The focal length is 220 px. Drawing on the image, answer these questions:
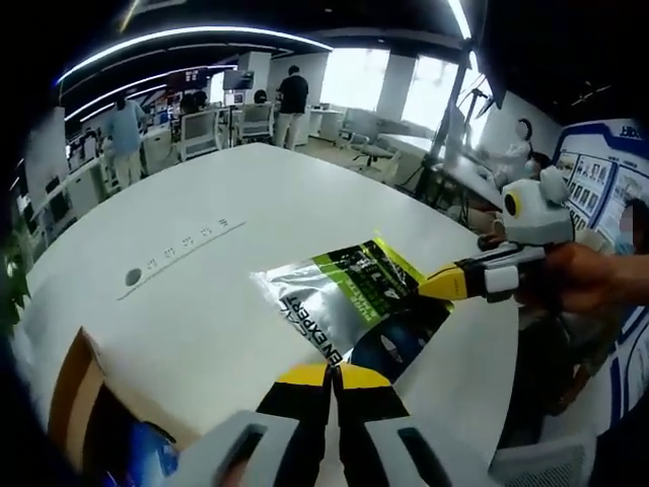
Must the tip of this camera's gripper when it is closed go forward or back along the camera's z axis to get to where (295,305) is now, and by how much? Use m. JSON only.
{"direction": "forward", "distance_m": 0.084}

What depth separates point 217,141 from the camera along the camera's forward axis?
72.92 inches

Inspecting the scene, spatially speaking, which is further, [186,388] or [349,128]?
[349,128]

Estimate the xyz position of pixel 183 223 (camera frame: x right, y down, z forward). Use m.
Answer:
(-0.320, -0.086, 0.364)

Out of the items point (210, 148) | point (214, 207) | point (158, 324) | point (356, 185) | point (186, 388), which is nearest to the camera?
point (186, 388)

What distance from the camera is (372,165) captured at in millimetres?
2539

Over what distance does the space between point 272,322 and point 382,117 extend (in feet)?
14.804

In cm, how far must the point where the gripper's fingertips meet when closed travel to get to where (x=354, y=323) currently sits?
7.7

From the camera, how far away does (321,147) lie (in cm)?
349.9

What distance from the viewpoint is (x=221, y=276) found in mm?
290

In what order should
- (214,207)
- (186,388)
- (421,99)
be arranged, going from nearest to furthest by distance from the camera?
(186,388), (214,207), (421,99)

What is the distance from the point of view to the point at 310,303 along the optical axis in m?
0.209

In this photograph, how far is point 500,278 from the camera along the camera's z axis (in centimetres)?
14.2

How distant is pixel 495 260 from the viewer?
0.513 ft

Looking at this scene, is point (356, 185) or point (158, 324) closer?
point (158, 324)

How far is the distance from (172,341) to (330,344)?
0.664 ft

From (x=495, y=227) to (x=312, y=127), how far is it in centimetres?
378.1

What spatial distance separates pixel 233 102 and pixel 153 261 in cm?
332.7

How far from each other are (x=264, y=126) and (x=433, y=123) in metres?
2.983

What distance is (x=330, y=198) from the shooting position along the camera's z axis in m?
0.509

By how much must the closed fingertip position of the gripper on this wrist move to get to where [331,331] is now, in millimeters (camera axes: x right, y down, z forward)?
(0, 13, 71)

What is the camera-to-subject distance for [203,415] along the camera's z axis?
0.151m

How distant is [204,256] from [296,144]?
11.258ft

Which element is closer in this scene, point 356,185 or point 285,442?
point 285,442

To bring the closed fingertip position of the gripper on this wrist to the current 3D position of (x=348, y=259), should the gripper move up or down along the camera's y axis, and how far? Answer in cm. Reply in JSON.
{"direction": "up", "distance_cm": 5.6}

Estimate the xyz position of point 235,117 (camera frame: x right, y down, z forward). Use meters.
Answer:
(-1.493, -2.231, 2.417)

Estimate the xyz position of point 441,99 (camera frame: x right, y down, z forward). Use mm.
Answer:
(1963, -3009, 2669)
